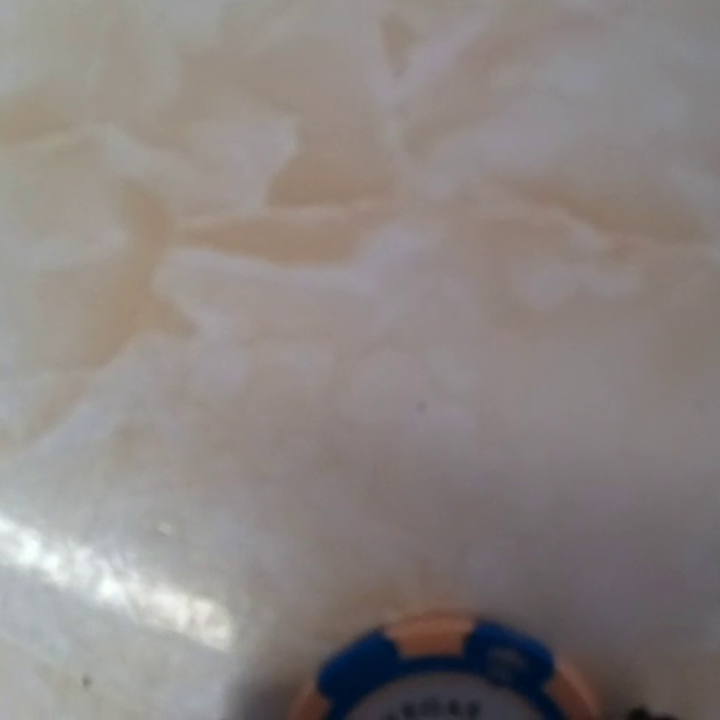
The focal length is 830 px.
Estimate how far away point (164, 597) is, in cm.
9.6
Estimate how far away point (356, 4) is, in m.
0.09
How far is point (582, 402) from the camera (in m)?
0.09
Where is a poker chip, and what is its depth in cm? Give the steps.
Position in the image: (444, 667)
Edge pixels: (322, 667), (571, 667)
Size in the image = 571 - 322 = 249 px
True size ≈ 2.9 cm
Distance from the camera = focal length · true size / size in the image = 830 · 2.9 / 249 = 9.7 cm
